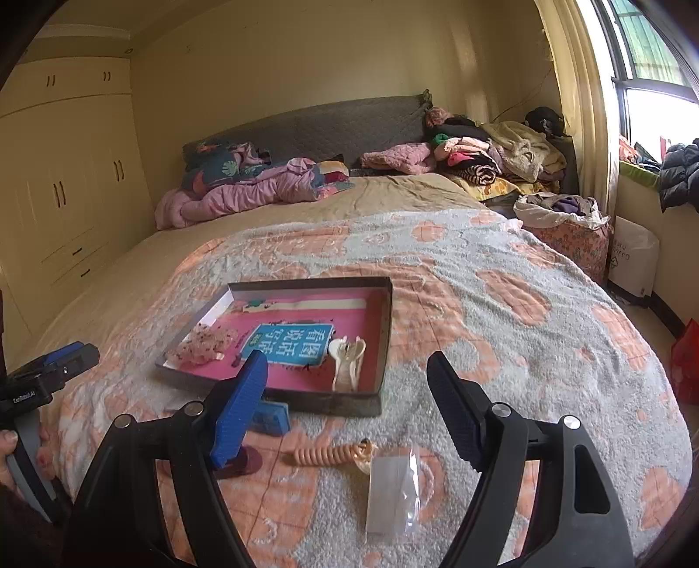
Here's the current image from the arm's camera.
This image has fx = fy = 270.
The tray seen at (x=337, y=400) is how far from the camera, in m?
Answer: It's about 0.234 meters away.
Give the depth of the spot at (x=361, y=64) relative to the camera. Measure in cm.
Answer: Around 163.8 centimeters.
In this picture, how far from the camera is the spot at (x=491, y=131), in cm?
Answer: Depth: 140.6 centimeters.
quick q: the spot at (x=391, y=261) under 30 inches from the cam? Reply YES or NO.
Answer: YES
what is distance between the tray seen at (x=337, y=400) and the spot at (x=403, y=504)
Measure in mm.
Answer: I'd say 116 millimeters.
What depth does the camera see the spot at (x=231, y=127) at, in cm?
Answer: Its depth is about 193.6 centimeters.
